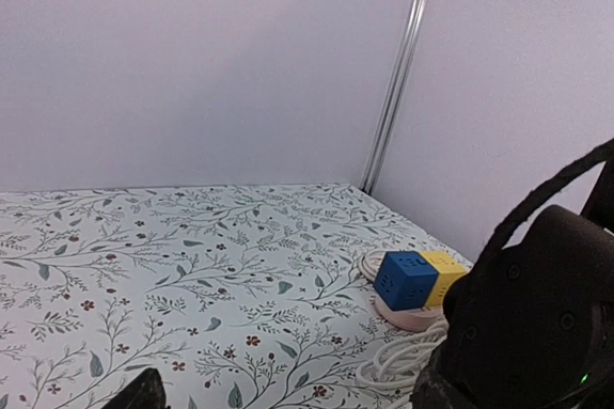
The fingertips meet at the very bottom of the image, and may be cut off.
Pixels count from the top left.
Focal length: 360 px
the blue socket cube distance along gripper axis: 0.29m
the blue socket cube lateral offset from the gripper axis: right by 0.15m
